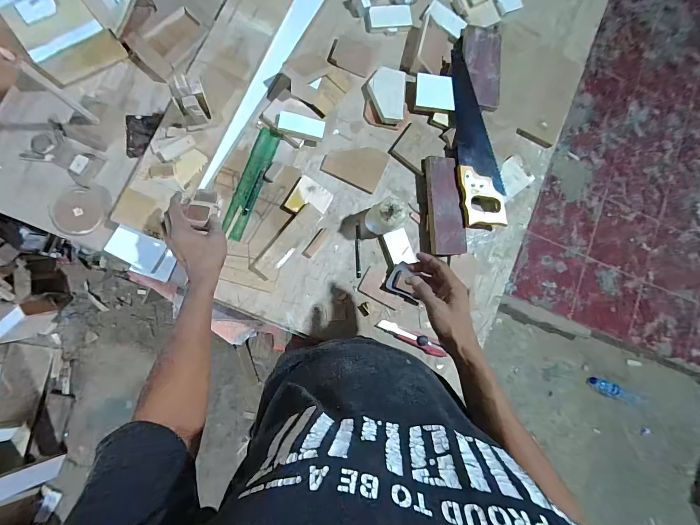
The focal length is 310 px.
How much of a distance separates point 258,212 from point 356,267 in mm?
243

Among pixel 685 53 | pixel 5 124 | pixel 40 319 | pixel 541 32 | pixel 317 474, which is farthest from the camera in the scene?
pixel 685 53

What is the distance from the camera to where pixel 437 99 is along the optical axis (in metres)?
0.72

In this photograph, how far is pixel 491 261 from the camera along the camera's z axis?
0.75 meters

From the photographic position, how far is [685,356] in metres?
1.46

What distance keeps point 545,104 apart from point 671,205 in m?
1.23

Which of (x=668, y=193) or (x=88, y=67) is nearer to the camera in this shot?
(x=88, y=67)

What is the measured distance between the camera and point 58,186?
24.27 inches

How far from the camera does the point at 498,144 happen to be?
734 mm

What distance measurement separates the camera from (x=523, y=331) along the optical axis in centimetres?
144.2

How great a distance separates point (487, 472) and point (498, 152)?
69.6cm

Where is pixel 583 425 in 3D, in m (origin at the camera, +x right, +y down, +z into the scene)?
(1.134, 0.789, 1.521)

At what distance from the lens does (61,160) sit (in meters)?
0.62

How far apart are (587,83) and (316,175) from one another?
1.48 metres

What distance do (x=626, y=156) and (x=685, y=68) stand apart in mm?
521

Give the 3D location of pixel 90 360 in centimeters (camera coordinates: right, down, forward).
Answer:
(-102.9, 38.8, 124.3)

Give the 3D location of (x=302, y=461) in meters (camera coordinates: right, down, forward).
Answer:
(-0.034, 0.141, 0.221)

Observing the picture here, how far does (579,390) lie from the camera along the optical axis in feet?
4.92

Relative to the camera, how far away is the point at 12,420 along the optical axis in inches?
46.35

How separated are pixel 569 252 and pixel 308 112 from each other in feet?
4.35

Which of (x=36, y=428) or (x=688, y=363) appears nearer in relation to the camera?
(x=36, y=428)

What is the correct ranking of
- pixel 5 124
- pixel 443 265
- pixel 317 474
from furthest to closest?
pixel 5 124 > pixel 443 265 > pixel 317 474

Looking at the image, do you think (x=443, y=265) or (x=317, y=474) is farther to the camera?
(x=443, y=265)
